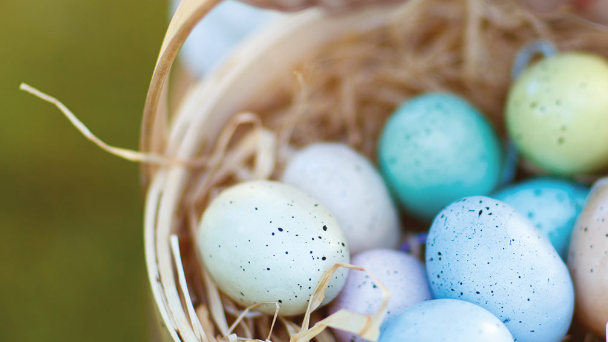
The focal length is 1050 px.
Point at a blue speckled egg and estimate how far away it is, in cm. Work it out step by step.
Position in the image: (501, 271)
Opposite edges: (442, 211), (565, 334)
Apparent size = √((565 − 442)² + (334 − 211)²) = 174 px
Real size ≈ 5.4 cm
Distance = focal length × real size ÷ apparent size = 1050 × 5.4 ÷ 174 = 32.6 cm
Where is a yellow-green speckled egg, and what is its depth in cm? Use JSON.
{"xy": [572, 112], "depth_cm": 36.1}
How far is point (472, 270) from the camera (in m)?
0.324
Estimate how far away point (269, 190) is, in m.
0.338
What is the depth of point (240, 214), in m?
0.332
